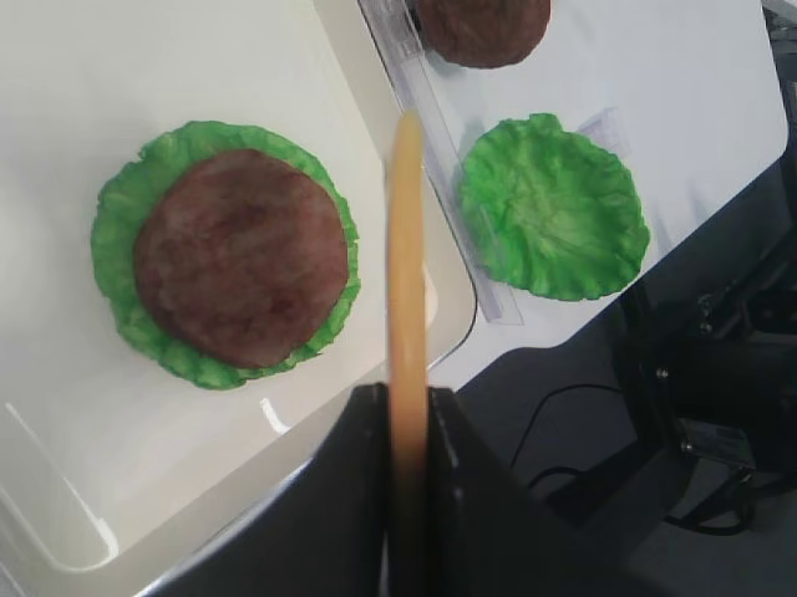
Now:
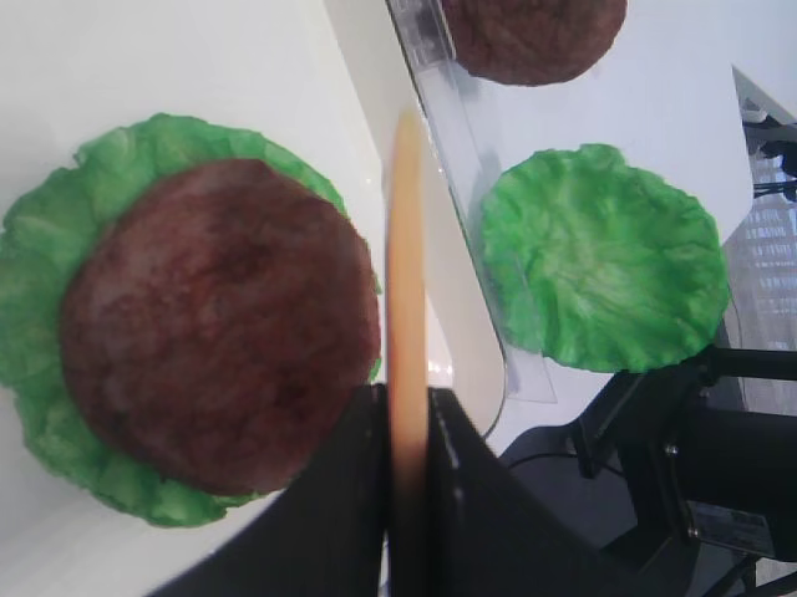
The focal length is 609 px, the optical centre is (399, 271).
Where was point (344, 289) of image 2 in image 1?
[318, 234]
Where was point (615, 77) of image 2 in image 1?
[611, 41]
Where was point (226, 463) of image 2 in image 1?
[238, 346]
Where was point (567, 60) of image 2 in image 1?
[509, 48]
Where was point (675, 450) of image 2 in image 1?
[666, 374]
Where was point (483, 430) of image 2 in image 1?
[456, 343]
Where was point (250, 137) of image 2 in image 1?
[255, 131]
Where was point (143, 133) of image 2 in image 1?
[182, 135]
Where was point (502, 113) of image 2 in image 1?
[486, 87]
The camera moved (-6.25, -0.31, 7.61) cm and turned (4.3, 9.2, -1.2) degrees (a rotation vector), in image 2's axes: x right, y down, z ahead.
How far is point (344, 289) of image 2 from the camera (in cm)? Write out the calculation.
Same point in image 1: (318, 234)
Lens distortion: small
Without the rotation = (318, 234) rotated by (-4.3, -9.2, 1.2) degrees = (216, 277)
Parallax in x = 216 - 344 = -128 px
Pixels from centre = 216 - 399 = -183 px
Depth = (focal length * move right - pixels from centre * move ahead) / parallax = (609 * (-6.25) - (-183) * 7.61) / (-128) = (-3806.25 - (-1392.63)) / (-128) = -2413.62 / (-128) = 18.9 cm
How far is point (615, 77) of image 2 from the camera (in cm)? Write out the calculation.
Same point in image 1: (611, 41)
Lens distortion: small
Without the rotation = (611, 41) rotated by (-4.3, -9.2, 1.2) degrees = (507, 103)
Parallax in x = 507 - 615 = -108 px
Pixels from centre = 507 - 399 = 108 px
Depth = (focal length * move right - pixels from centre * move ahead) / parallax = (609 * (-6.25) - 108 * 7.61) / (-108) = (-3806.25 - 821.88) / (-108) = -4628.13 / (-108) = 42.9 cm
